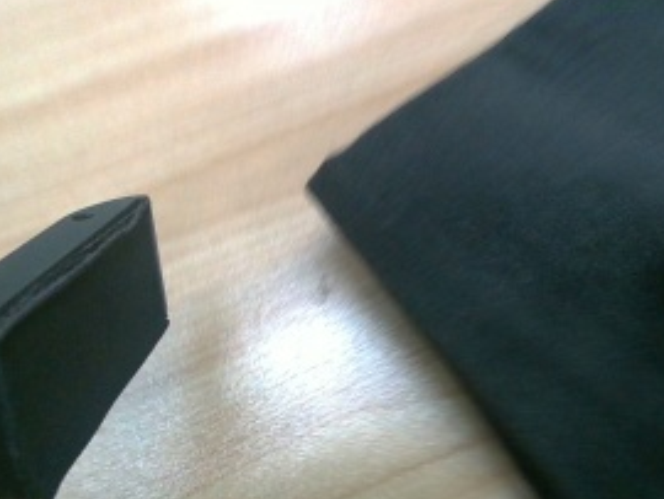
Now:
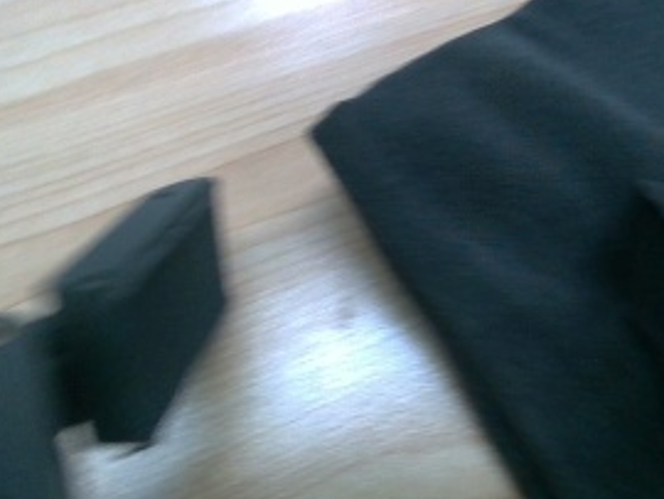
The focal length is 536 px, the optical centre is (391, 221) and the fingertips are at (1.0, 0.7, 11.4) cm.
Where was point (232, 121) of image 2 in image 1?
[220, 120]
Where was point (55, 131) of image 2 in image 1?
[58, 132]
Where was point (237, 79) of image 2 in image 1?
[223, 81]
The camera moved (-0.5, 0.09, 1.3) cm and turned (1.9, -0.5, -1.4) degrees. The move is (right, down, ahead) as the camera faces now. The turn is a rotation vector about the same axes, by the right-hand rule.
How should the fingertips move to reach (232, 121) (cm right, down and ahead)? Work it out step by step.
In image 1: (220, 120)
Lens distortion: small, but the point shifts too little to triangulate reliably
Estimated depth ≈ 12.2 cm
Right of the camera = (x − centre x) × depth ÷ focal length = (232 − 391) × 12.2 ÷ 536 = -3.6 cm
Down from the camera = (y − centre y) × depth ÷ focal length = (121 − 221) × 12.2 ÷ 536 = -2.3 cm
From the fingertips = (right, down, depth) − fingertips = (-3.6, -2.3, 12.2) − (1.0, 0.7, 11.4) = (-4.6, -3.0, 0.8) cm
Between the fingers? no
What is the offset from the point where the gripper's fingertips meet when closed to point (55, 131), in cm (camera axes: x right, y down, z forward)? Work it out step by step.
In image 1: (58, 132)
Lens distortion: small
Corrected for the turn = (58, 132) rotated by (-1.9, 0.5, 1.4) degrees = (68, 143)
Parallax in x = 68 − 55 = 13 px
Pixels from centre = 68 − 391 = -323 px
Depth = (focal length × move right − pixels from centre × move ahead) ÷ parallax = (536 × (-0.5) − (-323) × 1.3) ÷ 13 = (-268 − (-419.9)) ÷ 13 = 151.9 ÷ 13 = 11.7 cm
Right of the camera = (x − centre x) × depth ÷ focal length = (55 − 391) × 11.7 ÷ 536 = -7.3 cm
Down from the camera = (y − centre y) × depth ÷ focal length = (131 − 221) × 11.7 ÷ 536 = -2.0 cm
From the fingertips = (right, down, depth) − fingertips = (-7.3, -2.0, 11.7) − (1.0, 0.7, 11.4) = (-8.3, -2.7, 0.3) cm
Between the fingers? no
